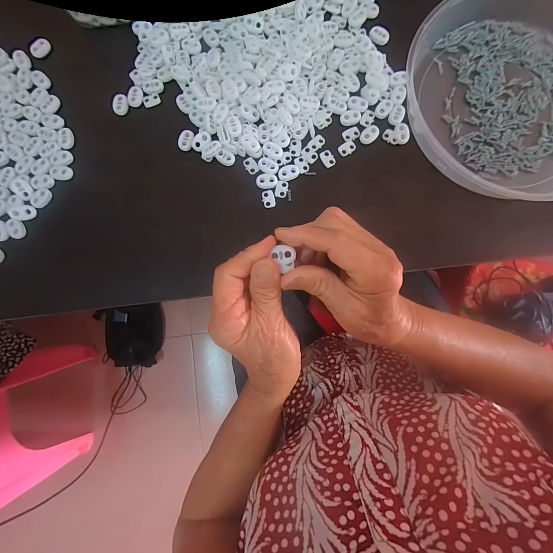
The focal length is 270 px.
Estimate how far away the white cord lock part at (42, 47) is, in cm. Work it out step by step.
Edge pixels: (29, 48), (51, 48)
True span ≈ 2.6 cm
Apparent span = 51 − 29 = 22 px
Distance from the camera = focal length × true span / apparent span = 270 × 2.6 / 22 = 31.9 cm
